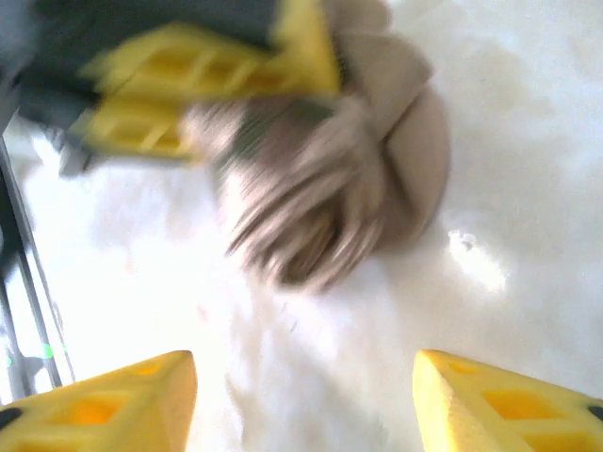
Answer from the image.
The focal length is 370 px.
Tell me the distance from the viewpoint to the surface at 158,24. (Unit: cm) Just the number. 7.0
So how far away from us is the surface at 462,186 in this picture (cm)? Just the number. 11.4
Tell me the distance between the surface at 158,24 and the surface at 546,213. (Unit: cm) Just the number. 10.5
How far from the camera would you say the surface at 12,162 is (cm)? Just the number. 28.2
